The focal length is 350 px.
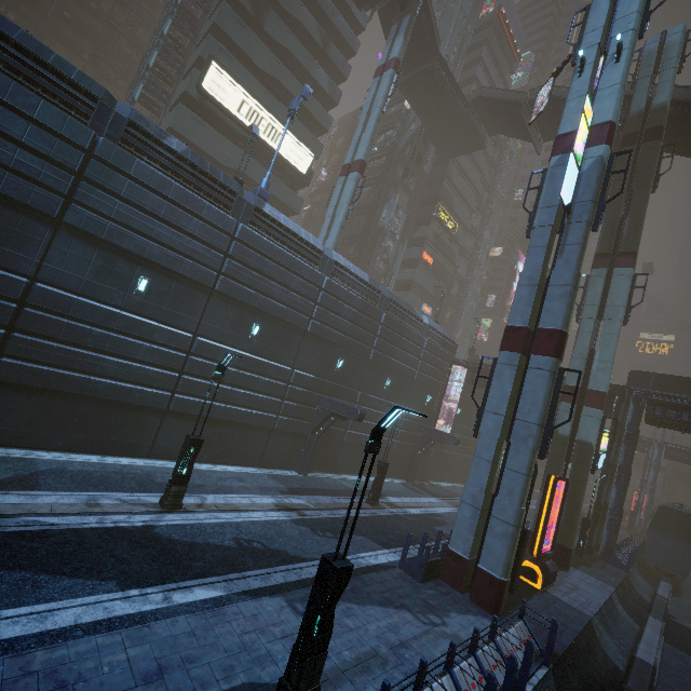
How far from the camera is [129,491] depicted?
12086 mm

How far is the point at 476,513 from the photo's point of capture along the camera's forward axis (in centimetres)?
1282

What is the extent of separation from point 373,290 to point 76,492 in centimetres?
1938

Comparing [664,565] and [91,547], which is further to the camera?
[664,565]

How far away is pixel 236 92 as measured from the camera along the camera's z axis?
26.8m

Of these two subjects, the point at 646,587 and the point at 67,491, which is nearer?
the point at 67,491

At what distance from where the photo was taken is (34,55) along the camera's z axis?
467 inches

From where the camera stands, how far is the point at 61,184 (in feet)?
40.7

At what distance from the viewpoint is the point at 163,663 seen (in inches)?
245

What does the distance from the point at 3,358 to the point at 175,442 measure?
7.14m

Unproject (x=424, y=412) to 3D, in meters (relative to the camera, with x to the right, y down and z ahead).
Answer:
(7.17, 6.10, 31.23)

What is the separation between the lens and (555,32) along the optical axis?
7250 cm

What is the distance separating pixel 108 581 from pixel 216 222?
14.0 m

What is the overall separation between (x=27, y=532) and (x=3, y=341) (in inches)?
292

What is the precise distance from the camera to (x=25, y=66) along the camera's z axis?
39.0ft

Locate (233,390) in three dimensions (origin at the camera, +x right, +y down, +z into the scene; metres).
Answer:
(-5.79, 2.32, 17.91)

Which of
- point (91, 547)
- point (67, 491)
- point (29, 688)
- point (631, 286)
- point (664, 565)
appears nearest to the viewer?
point (29, 688)

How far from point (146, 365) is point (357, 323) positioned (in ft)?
42.3

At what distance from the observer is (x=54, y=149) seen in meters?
12.2

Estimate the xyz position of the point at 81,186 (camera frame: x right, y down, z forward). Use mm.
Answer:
(-9784, -5902, 12805)

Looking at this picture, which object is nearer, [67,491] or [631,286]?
[67,491]

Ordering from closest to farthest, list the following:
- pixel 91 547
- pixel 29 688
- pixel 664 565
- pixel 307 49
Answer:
pixel 29 688, pixel 91 547, pixel 664 565, pixel 307 49

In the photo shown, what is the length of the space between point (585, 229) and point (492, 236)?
175 ft
